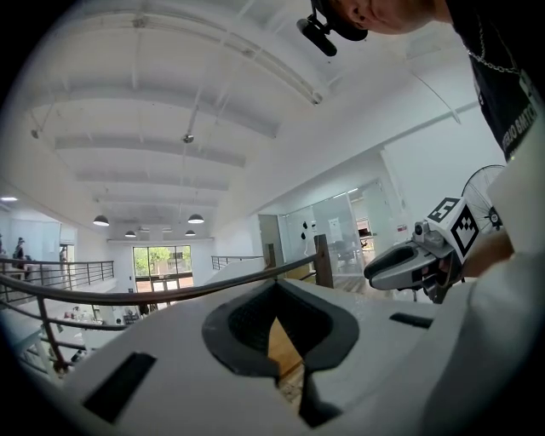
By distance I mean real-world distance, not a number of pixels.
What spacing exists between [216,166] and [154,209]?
4.383 meters

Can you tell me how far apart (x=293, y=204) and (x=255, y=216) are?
1453mm

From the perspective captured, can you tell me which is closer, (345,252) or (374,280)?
(374,280)

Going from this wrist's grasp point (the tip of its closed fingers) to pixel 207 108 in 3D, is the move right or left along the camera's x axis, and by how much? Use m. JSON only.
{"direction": "left", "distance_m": 1.259}

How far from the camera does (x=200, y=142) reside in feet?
9.169

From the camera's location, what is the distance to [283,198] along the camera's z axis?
293.4 cm

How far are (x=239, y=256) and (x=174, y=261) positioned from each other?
4124 millimetres

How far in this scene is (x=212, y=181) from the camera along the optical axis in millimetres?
4675

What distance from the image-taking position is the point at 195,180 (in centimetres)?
432.3

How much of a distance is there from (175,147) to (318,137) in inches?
136.63

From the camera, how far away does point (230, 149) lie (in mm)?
3303

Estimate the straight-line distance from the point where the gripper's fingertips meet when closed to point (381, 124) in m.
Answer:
2.149

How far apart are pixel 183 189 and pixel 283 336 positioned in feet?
18.487

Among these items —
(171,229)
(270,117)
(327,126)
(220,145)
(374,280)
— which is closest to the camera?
(374,280)

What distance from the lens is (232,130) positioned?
2.658 metres

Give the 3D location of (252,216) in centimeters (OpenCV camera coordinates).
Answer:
(-77.4, -3.0, 446.2)

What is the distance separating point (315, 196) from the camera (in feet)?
12.851

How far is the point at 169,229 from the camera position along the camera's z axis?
5.432 metres

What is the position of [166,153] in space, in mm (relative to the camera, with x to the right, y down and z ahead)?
(-2805, -1661, 2565)

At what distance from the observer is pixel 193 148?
292.7 cm

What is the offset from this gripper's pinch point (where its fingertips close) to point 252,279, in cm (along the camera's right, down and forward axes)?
(-20.7, 50.8, 97.8)

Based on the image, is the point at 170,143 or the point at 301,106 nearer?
the point at 301,106

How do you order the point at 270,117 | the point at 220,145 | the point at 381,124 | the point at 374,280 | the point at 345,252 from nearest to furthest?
the point at 374,280 < the point at 381,124 < the point at 270,117 < the point at 220,145 < the point at 345,252

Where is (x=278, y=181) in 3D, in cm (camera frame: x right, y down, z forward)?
(9.2, -78.0, 274.6)

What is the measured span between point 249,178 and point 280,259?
318.5 cm

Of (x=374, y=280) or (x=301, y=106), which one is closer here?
(x=374, y=280)

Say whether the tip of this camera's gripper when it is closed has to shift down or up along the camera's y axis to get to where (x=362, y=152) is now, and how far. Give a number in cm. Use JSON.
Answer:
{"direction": "up", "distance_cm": 93.5}
